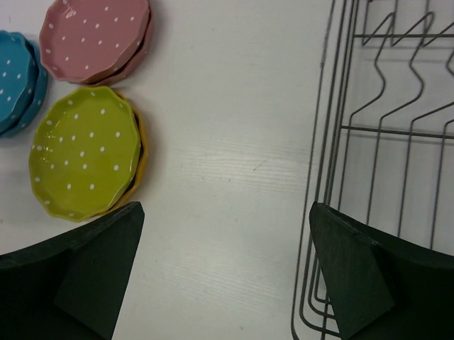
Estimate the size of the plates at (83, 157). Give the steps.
Actual span ~ 19.1 cm
Endpoints: (68, 218), (102, 87)
Span in pixels = sqrt((102 - 68)**2 + (218 - 87)**2) = 135 px
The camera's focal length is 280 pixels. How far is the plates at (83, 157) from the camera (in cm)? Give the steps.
Depth = focal length * actual span / span in pixels = 280 * 19.1 / 135 = 39.6 cm
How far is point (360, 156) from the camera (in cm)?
32.0
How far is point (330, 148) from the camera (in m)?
0.331
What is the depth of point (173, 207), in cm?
38.2
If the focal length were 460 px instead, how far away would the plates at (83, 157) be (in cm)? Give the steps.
Depth = focal length * actual span / span in pixels = 460 * 19.1 / 135 = 65.1 cm
